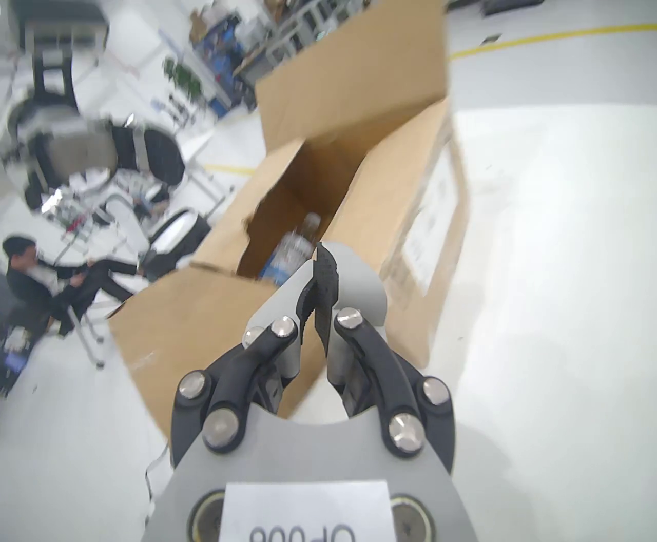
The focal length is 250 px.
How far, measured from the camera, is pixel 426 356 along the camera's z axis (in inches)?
9.25

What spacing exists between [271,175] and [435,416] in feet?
1.115

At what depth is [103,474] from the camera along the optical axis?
1.325m

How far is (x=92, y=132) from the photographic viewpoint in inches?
8.41

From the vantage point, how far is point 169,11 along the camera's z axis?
165.57 inches

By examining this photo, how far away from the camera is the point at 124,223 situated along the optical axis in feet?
6.103

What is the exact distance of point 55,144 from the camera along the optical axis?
194 mm

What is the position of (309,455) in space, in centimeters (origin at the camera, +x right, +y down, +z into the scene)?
(-0.2, 4.4, 5.4)

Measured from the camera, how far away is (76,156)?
21.0 cm

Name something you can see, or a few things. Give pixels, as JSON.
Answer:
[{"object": "blue label", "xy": [292, 251]}]

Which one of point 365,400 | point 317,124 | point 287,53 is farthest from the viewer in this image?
point 287,53

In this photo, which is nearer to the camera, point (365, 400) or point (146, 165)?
point (365, 400)

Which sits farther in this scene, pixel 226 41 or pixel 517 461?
pixel 226 41

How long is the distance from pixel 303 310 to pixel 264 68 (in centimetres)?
599.9

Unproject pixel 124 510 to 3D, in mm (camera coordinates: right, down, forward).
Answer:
(-976, 1267, 1093)

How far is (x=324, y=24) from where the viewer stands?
3.898 m

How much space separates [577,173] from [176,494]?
0.432 meters

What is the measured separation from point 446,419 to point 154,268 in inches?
90.44
